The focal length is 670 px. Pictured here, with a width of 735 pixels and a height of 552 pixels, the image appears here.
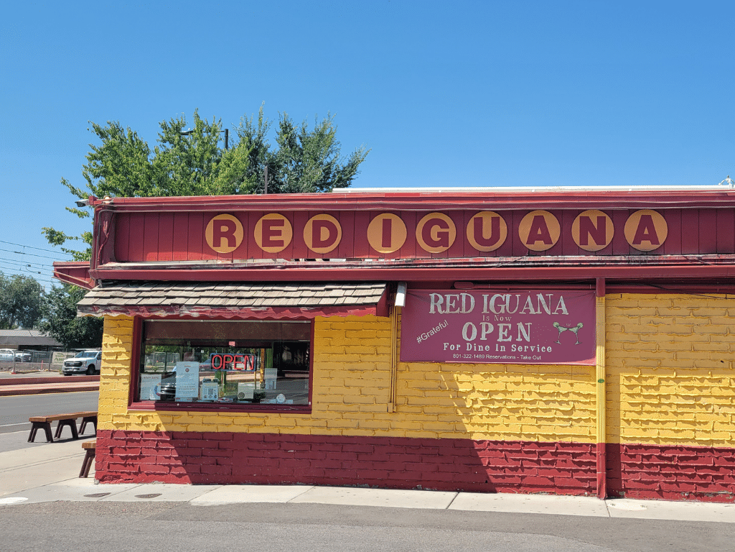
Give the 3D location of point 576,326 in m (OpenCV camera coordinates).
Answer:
(2.75, 0.67, 8.86)

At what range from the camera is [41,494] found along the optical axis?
29.9 ft

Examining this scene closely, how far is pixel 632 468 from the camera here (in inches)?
338

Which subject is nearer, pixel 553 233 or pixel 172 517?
pixel 172 517

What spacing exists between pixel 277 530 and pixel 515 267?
4450 millimetres

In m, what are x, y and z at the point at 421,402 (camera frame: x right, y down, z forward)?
(0.73, 1.69, 9.05)

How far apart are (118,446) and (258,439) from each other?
2040 millimetres

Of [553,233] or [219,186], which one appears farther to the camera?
[219,186]

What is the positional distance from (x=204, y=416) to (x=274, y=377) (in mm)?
1115

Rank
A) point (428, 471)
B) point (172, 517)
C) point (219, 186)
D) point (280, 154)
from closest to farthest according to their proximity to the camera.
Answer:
point (172, 517)
point (428, 471)
point (219, 186)
point (280, 154)

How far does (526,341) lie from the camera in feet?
29.4

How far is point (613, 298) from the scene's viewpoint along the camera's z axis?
8820mm

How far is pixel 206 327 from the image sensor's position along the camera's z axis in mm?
9828

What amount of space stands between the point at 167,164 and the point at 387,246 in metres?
21.3

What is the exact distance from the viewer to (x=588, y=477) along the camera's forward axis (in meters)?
8.64

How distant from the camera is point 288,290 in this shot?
30.2 feet

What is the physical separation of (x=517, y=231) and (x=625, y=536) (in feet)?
13.2

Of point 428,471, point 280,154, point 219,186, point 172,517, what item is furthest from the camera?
point 280,154

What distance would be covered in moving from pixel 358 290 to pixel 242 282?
1798 millimetres

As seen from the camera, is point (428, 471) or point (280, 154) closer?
point (428, 471)

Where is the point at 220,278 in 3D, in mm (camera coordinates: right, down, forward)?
(-2087, 36, 9578)

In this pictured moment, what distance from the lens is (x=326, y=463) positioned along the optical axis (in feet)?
30.1

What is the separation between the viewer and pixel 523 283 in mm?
9094
